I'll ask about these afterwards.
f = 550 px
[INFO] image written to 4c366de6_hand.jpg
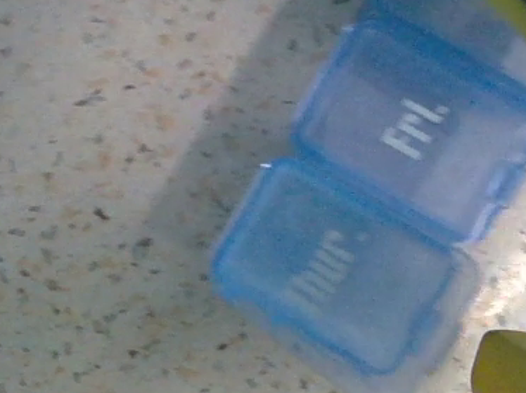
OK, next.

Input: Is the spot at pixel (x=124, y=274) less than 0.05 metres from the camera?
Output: no
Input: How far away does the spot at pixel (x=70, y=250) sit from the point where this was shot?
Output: Its depth is about 0.122 metres.
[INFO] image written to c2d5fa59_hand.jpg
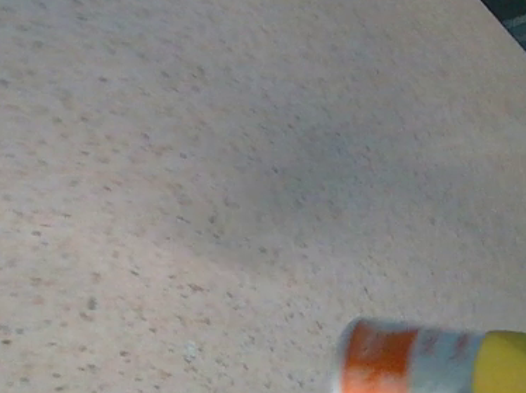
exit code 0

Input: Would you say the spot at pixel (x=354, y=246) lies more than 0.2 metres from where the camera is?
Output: yes
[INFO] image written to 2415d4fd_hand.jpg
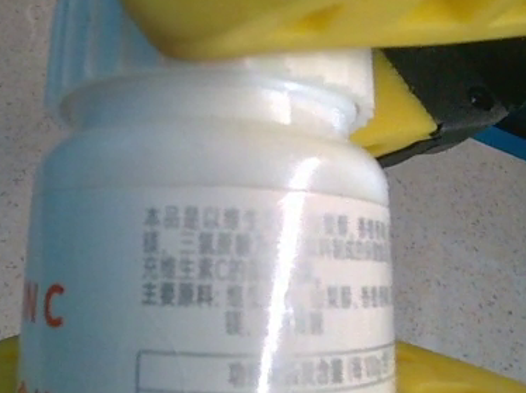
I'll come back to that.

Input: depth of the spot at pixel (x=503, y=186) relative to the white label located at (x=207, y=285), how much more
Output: Approximately 0.525 metres.
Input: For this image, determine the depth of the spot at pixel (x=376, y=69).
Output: Somewhere near 0.110 metres.
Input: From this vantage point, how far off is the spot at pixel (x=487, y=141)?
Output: I'd say 0.650 metres.
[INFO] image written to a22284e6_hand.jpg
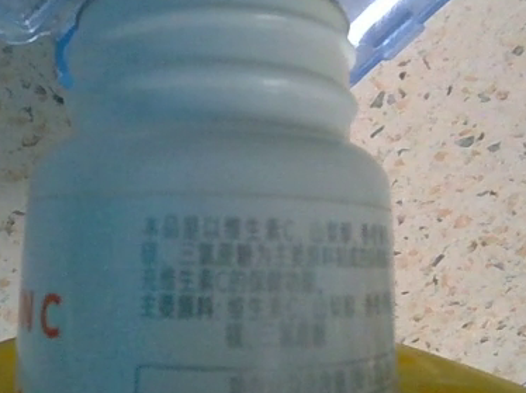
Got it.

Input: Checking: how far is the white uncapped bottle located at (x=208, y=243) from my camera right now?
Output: It's about 0.059 metres away.
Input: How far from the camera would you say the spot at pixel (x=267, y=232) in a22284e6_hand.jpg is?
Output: Roughly 0.060 metres.
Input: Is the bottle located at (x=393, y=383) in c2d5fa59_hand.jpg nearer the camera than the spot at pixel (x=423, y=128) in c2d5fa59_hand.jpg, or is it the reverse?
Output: That's the bottle located at (x=393, y=383) in c2d5fa59_hand.jpg.
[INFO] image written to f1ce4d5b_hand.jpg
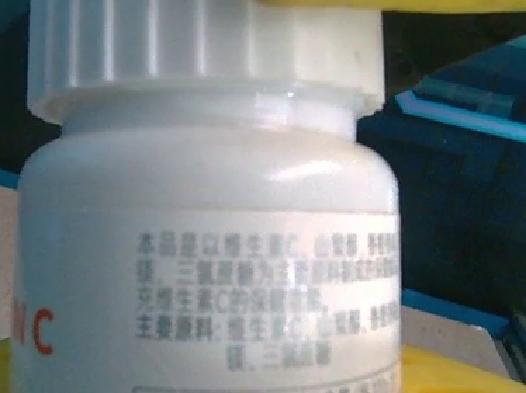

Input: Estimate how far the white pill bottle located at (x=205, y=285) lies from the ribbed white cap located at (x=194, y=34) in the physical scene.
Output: They're about 0.022 metres apart.
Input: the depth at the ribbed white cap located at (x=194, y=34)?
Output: Maybe 0.048 metres.
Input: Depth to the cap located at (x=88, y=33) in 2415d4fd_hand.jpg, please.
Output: About 0.057 metres from the camera.
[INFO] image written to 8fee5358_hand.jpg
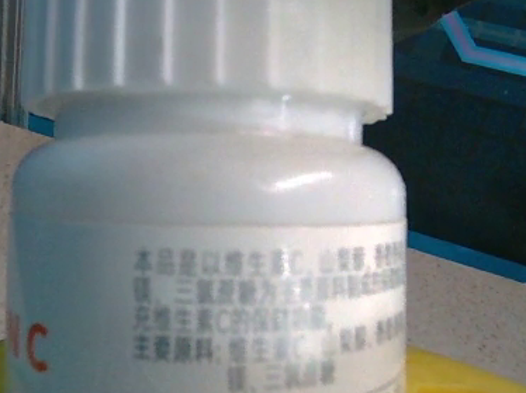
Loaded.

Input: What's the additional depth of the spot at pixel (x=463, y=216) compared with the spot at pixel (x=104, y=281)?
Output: 0.613 metres, approximately.
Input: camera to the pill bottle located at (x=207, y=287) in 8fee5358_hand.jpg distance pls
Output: The pill bottle located at (x=207, y=287) in 8fee5358_hand.jpg sits about 0.046 metres away.
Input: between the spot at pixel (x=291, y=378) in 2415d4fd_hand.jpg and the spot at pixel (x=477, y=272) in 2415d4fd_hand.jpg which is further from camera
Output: Probably the spot at pixel (x=477, y=272) in 2415d4fd_hand.jpg.
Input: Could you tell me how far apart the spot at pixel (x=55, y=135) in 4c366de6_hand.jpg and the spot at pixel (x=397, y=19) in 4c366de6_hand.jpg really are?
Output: Roughly 0.078 metres in a straight line.
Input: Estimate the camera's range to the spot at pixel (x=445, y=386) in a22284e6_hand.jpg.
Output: 0.082 metres from the camera.
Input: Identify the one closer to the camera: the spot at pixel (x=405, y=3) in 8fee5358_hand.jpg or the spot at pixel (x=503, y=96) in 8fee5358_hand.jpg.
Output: The spot at pixel (x=405, y=3) in 8fee5358_hand.jpg is in front.
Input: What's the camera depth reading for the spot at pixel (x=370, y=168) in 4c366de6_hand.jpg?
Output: I'd say 0.121 metres.
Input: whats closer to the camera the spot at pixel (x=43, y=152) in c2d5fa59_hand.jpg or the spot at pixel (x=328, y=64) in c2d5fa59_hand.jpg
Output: The nearer one is the spot at pixel (x=43, y=152) in c2d5fa59_hand.jpg.
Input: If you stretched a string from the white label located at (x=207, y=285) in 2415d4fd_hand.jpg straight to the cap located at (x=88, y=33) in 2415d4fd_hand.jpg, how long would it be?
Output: About 0.030 metres.
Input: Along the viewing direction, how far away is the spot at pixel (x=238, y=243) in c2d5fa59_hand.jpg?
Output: Approximately 0.318 metres.
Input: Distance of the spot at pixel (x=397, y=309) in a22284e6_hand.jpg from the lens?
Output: Depth: 0.156 metres.
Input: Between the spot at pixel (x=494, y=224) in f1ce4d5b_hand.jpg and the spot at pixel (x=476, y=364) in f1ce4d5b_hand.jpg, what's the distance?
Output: My estimate is 0.167 metres.
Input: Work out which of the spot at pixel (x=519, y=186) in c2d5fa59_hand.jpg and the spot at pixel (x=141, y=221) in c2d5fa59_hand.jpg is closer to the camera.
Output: It's the spot at pixel (x=141, y=221) in c2d5fa59_hand.jpg.
